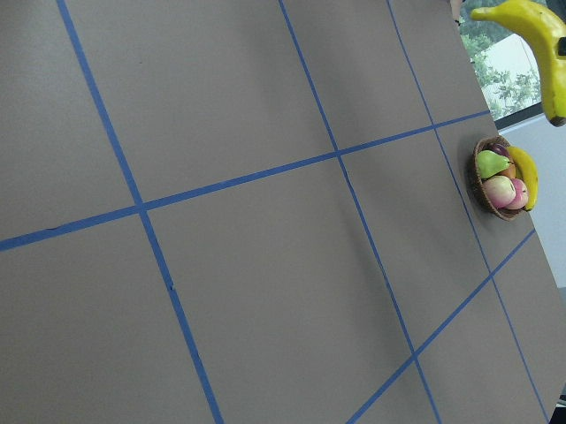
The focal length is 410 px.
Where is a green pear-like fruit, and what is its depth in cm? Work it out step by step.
Pixel: (492, 162)
Opposite edges: (486, 150), (497, 173)
Size in the image = √((497 − 486)² + (173 − 150)²) = 25 px
True size ≈ 6.4 cm
Distance = focal length × true size ÷ size in the image = 410 × 6.4 ÷ 25 = 105.0 cm
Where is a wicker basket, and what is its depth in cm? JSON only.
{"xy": [506, 214], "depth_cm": 109.8}
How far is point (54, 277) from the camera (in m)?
0.417
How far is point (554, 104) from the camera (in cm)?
45.9
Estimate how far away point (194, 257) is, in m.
0.521
